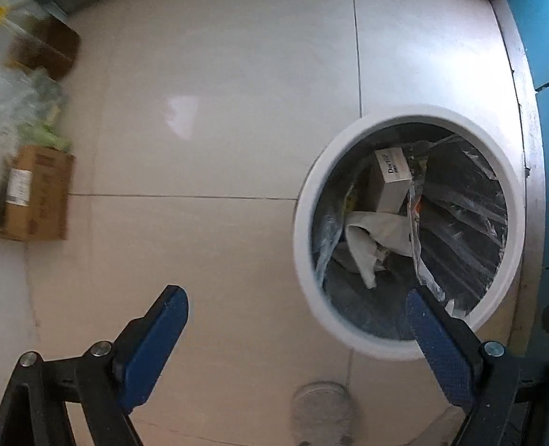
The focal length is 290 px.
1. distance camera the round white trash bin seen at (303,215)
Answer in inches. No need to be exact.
Around 10 inches.
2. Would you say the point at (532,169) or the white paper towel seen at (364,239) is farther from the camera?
The point at (532,169).
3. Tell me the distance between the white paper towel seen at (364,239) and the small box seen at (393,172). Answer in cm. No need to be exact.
Around 9 centimetres.
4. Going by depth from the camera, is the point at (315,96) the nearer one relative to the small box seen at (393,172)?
No.
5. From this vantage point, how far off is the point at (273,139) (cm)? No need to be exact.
Around 50 centimetres.
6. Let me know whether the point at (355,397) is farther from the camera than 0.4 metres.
Yes.
